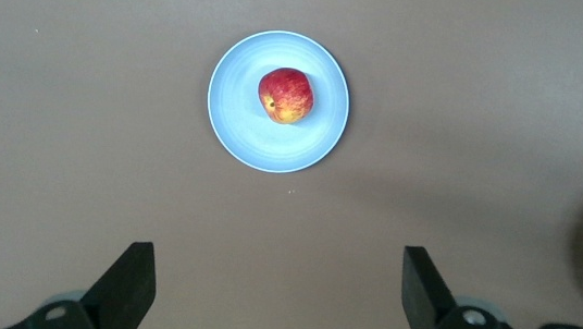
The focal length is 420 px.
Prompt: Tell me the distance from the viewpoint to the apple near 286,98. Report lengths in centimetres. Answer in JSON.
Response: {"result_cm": 53.7}

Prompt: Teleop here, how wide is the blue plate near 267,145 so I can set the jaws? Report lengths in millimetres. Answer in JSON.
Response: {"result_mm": 200}

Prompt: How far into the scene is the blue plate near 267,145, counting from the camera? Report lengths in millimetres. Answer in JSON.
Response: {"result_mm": 613}

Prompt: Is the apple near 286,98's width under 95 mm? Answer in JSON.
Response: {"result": true}

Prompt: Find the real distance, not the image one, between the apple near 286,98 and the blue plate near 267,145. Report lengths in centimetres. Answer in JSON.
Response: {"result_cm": 10.6}

